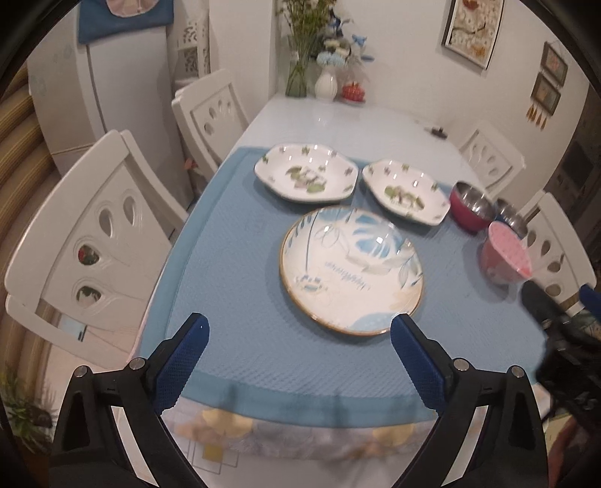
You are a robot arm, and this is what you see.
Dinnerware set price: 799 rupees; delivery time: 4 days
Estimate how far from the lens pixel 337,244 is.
Approximately 33.0 centimeters.
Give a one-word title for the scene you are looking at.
Tableware
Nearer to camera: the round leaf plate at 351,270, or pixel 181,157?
The round leaf plate at 351,270.
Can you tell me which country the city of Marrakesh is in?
Marrakesh is in Morocco.
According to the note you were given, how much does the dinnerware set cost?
The dinnerware set costs 799 rupees.
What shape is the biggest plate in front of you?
Round
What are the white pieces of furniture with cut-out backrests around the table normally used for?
Sitting on
